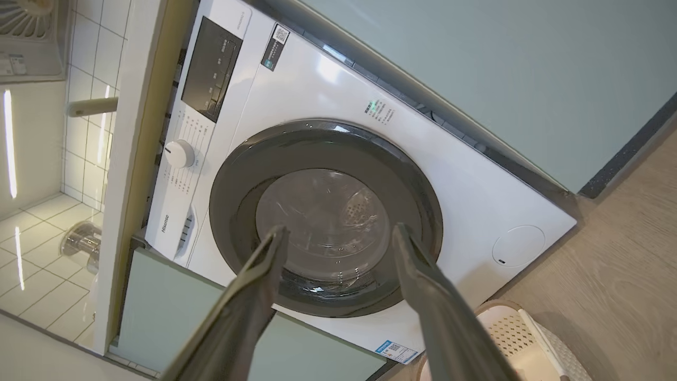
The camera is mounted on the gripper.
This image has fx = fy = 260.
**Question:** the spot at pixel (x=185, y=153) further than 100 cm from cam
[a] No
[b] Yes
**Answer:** a

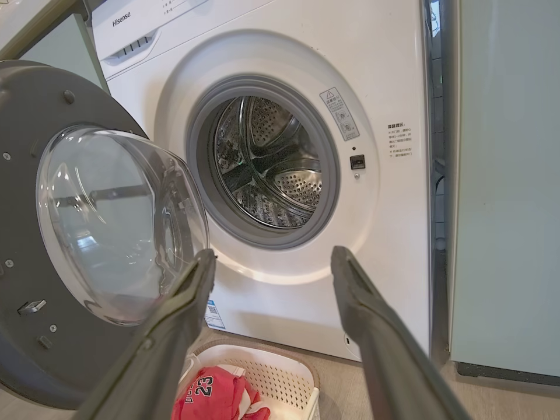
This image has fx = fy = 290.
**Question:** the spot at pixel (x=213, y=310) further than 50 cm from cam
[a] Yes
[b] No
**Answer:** a

